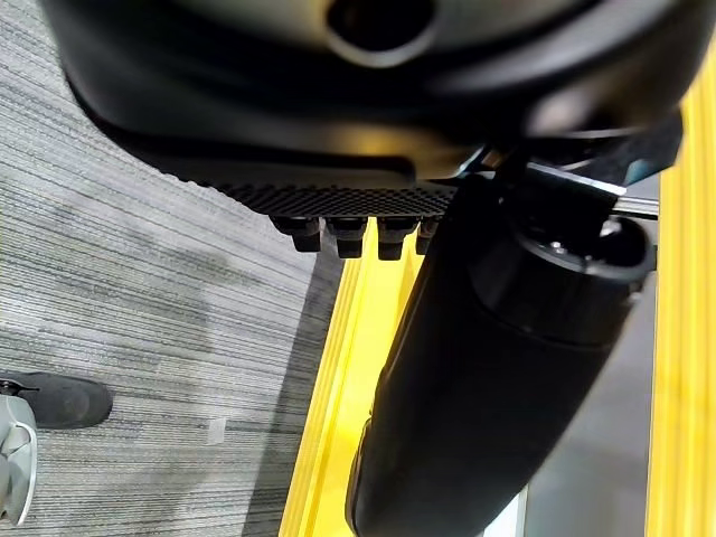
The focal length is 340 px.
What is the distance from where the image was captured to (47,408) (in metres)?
0.42

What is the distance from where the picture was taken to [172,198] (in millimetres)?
544

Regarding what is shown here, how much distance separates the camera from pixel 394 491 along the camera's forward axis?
0.10m

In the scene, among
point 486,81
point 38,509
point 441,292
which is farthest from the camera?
point 38,509

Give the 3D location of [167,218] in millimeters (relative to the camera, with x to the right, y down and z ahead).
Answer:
(-330, -97, 538)

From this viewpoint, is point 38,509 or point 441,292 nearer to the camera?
point 441,292

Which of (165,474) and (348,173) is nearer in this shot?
(348,173)

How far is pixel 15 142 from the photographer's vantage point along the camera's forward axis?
0.43 metres

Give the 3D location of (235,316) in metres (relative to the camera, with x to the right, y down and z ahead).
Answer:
(-0.246, 0.065, 0.597)

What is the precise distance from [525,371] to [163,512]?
658mm

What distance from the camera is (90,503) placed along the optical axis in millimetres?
454

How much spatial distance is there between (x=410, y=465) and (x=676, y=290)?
0.29m

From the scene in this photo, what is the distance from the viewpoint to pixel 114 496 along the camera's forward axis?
18.59 inches

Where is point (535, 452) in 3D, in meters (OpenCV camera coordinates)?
(0.037, 0.040, 0.078)

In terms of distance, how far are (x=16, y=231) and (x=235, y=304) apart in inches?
11.59

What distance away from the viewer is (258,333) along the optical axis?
2.049ft

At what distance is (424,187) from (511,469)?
7.0 centimetres

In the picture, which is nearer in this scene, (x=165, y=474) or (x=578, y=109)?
(x=578, y=109)

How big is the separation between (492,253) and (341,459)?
514mm

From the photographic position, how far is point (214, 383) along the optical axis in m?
0.57

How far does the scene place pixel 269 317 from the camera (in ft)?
2.10

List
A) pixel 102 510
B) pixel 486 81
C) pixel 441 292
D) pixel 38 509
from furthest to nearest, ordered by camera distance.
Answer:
pixel 102 510
pixel 38 509
pixel 441 292
pixel 486 81

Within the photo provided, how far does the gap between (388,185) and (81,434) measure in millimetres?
604
